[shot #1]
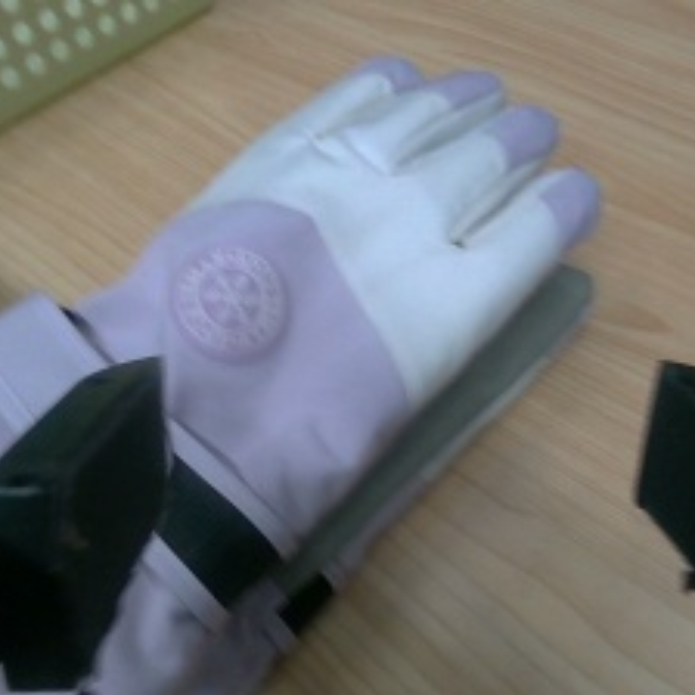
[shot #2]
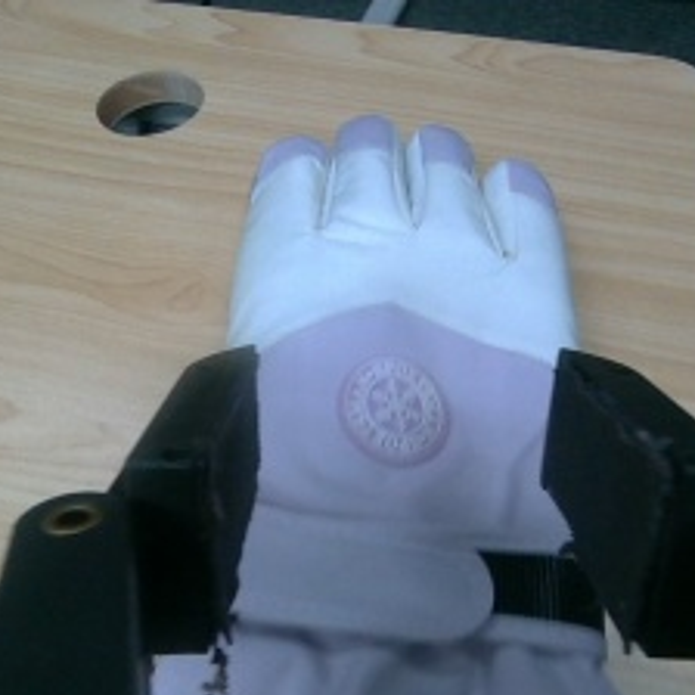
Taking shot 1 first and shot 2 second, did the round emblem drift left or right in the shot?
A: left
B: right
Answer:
B
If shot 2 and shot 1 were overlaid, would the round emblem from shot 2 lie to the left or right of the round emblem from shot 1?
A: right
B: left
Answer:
A
